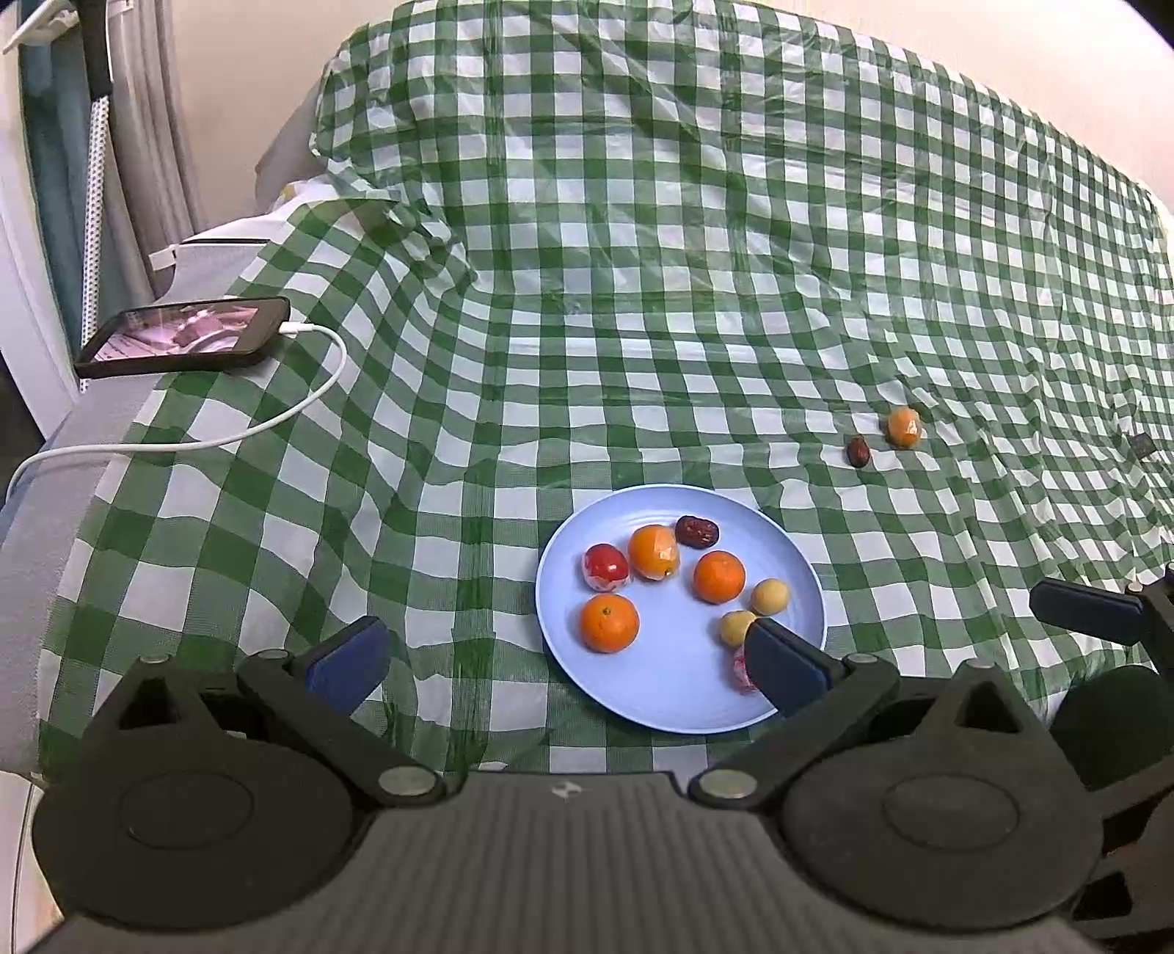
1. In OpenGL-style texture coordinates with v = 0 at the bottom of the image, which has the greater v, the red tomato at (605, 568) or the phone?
The phone.
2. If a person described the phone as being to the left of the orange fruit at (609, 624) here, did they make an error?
No.
